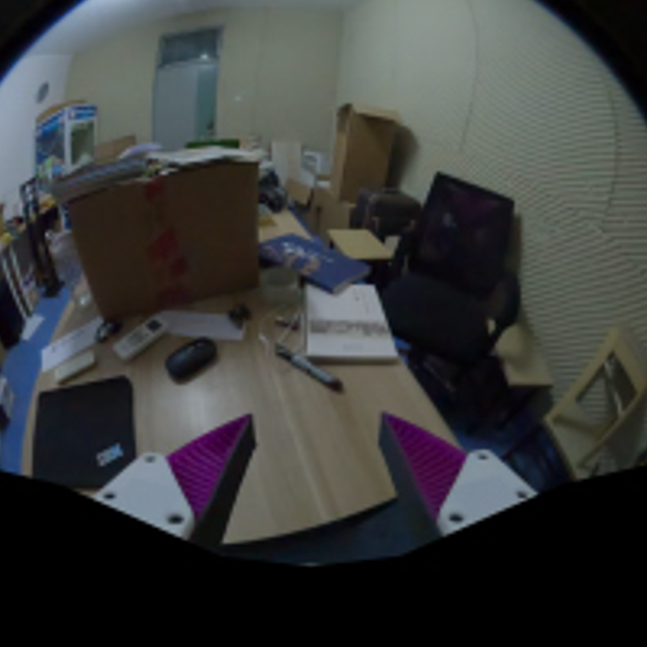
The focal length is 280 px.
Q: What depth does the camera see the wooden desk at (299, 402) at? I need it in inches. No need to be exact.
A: Approximately 17 in
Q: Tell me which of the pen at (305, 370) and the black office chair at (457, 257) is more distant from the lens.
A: The black office chair
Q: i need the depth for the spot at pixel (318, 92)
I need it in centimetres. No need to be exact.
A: Approximately 282 cm
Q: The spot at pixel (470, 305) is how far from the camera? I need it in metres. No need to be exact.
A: Approximately 1.21 m
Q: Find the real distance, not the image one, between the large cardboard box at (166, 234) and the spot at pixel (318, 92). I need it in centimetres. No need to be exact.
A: Approximately 373 cm
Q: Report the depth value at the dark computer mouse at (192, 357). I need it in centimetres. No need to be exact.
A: Approximately 45 cm
